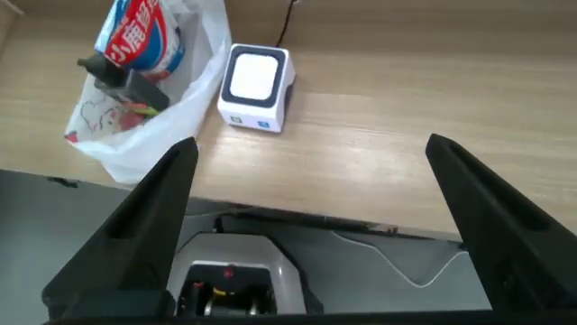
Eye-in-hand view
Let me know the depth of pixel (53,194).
132.4 cm or so.
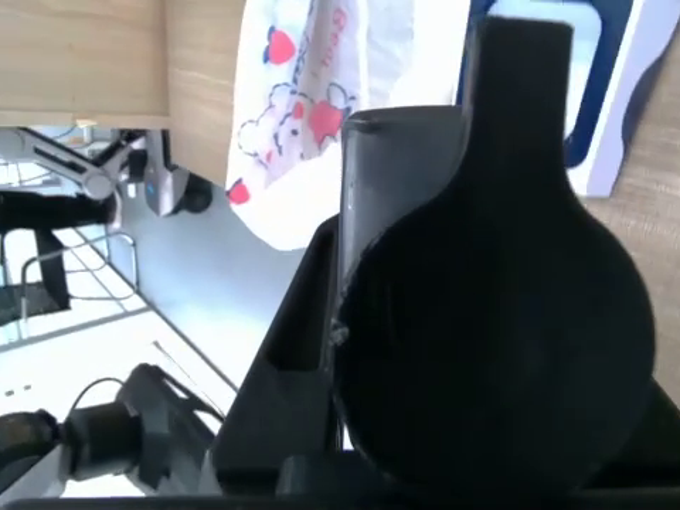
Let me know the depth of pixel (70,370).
270.9 cm or so.
